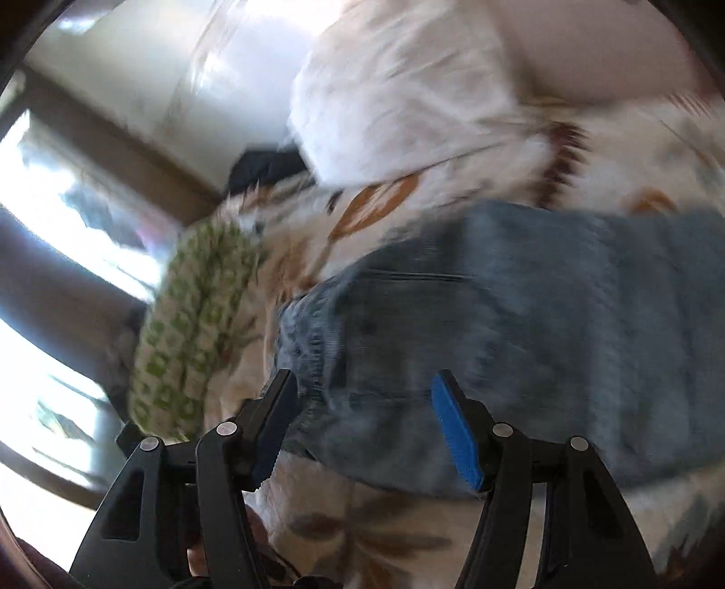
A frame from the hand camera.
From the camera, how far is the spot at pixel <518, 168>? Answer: 241 millimeters.
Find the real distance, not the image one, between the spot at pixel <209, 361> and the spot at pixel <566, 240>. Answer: 527 millimeters.
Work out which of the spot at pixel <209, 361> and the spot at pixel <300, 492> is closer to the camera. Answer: The spot at pixel <300, 492>.
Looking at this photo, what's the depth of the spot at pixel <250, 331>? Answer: 419 millimeters.
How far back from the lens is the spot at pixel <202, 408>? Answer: 408 millimeters.
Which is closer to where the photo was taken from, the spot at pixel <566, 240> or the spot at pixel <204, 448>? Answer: The spot at pixel <204, 448>.
